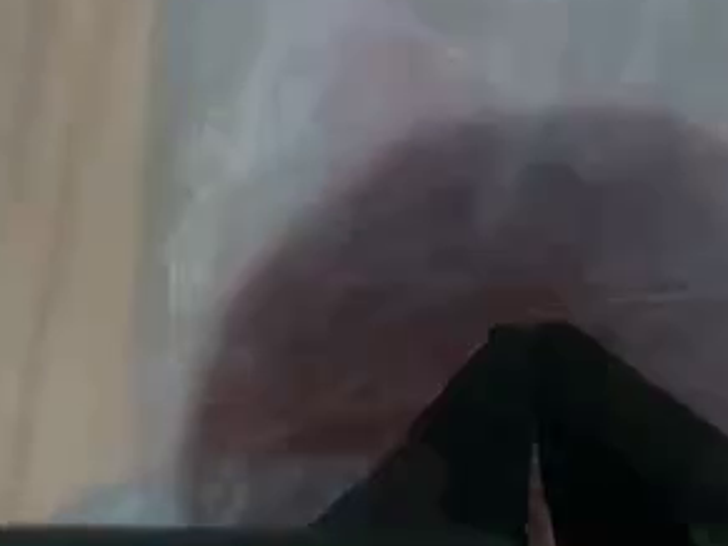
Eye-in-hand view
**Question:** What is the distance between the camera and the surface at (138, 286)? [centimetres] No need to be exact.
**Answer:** 18 centimetres

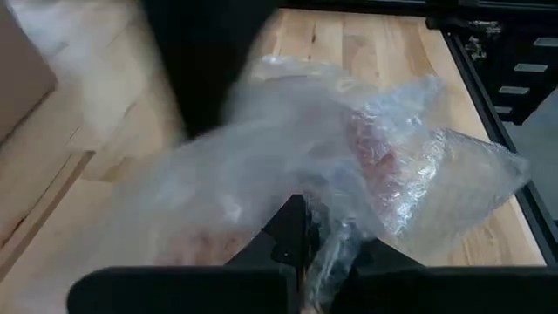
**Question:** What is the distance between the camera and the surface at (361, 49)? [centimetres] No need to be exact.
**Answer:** 34 centimetres

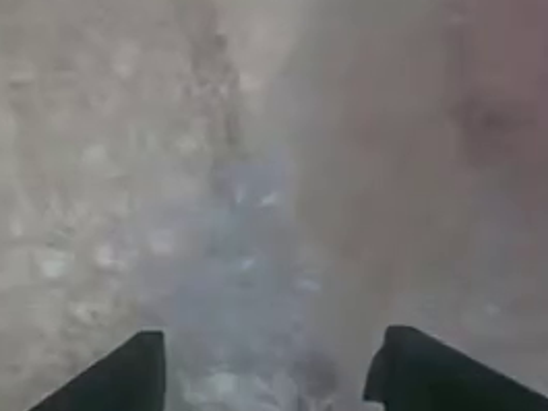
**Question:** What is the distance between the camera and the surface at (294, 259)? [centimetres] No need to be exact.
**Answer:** 12 centimetres

